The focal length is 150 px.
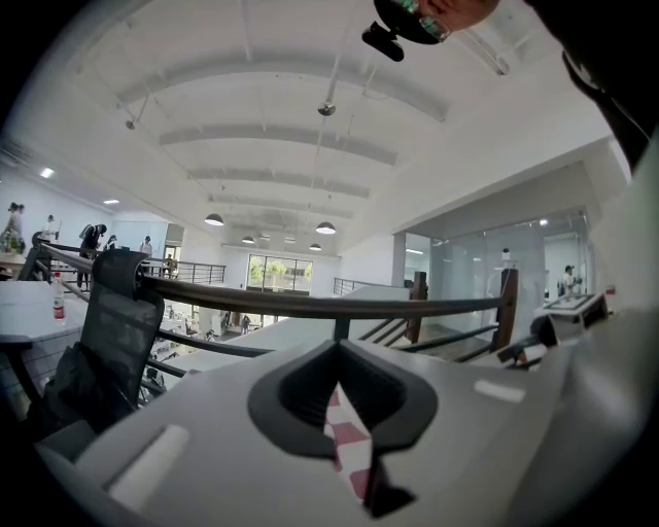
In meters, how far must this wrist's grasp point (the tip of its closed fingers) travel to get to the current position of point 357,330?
2.179

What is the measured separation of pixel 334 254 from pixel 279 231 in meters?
2.225

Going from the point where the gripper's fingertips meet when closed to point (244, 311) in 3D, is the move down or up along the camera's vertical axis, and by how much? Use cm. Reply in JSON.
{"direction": "down", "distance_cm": 11.5}

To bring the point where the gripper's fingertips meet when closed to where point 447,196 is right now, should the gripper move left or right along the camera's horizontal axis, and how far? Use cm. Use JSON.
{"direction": "right", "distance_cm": 153.4}

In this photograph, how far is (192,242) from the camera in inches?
149.17

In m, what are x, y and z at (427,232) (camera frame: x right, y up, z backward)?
(2.330, 0.812, -3.510)

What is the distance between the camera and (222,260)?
513.5 cm

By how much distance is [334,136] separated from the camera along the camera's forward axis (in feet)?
8.178

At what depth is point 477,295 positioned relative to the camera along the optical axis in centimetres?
278.0

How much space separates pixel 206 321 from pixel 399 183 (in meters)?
7.390

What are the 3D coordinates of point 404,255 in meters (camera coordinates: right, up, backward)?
(1.633, 0.207, -3.463)

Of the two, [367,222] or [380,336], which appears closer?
[380,336]

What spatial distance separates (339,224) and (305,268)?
199.1 cm

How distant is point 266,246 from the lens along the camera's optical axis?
5.417m

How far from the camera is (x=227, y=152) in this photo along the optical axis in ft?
8.679

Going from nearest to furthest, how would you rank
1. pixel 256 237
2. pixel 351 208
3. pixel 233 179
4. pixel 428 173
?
1. pixel 428 173
2. pixel 233 179
3. pixel 351 208
4. pixel 256 237

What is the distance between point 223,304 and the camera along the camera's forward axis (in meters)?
0.480

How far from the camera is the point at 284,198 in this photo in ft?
14.523

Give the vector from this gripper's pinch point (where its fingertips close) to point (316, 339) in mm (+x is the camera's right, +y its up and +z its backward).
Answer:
(-225, -876, -1717)

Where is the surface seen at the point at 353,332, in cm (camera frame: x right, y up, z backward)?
(27.1, -95.1, -205.5)

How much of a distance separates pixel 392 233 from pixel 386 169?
4.850 feet

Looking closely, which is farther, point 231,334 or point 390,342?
point 231,334

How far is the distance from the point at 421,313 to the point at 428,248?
406.8 cm

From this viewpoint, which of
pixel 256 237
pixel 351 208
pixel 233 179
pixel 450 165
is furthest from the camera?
pixel 256 237

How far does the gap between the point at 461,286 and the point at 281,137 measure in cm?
515.9

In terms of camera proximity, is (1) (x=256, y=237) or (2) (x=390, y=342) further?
(1) (x=256, y=237)

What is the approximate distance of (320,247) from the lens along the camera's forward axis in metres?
5.714
